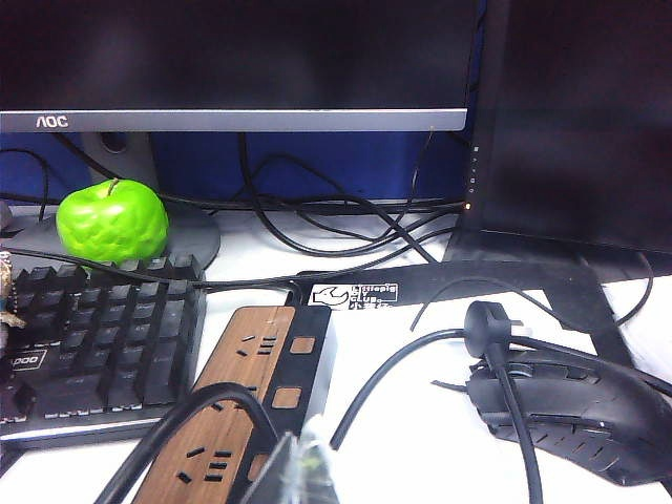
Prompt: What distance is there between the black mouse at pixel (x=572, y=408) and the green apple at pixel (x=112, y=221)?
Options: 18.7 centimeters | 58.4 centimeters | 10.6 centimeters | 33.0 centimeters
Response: 33.0 centimeters

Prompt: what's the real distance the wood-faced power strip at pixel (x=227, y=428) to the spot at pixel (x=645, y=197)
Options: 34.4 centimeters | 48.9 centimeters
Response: 34.4 centimeters

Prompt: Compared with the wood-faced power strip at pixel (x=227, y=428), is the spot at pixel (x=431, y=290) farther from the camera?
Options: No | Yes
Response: Yes

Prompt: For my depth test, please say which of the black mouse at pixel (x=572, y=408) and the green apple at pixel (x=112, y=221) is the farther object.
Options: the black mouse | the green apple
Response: the green apple

